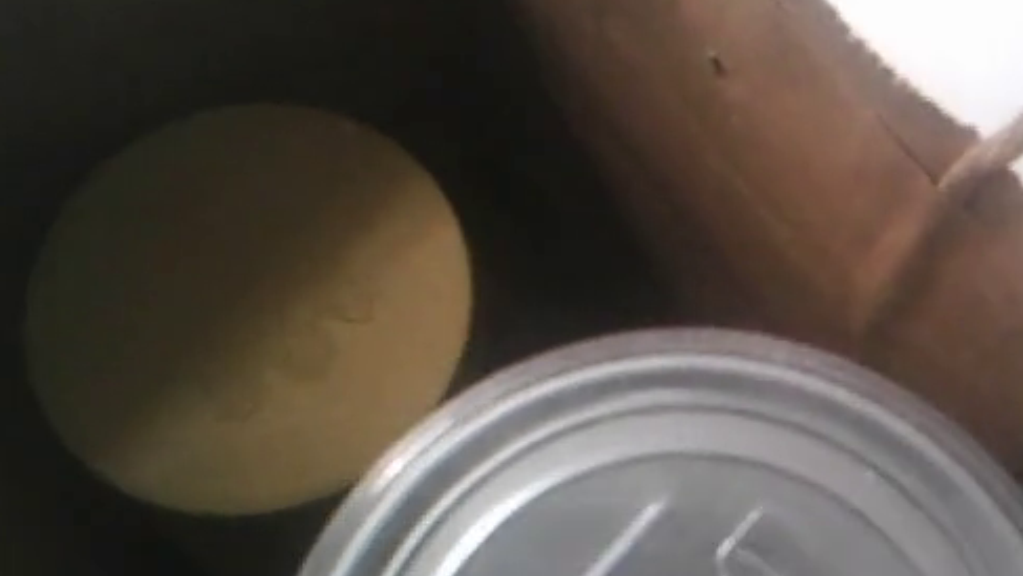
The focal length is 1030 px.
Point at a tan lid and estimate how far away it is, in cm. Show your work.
Position in the image: (253, 303)
Opposite edges: (83, 461), (406, 154)
Apparent size = √((406 - 83)² + (461 - 154)²) = 446 px
Actual size ≈ 8.7 cm
Distance from the camera = focal length · actual size / apparent size = 1030 · 8.7 / 446 = 20.1 cm
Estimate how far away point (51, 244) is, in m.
0.210
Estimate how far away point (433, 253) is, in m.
0.215
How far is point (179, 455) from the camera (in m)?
0.200
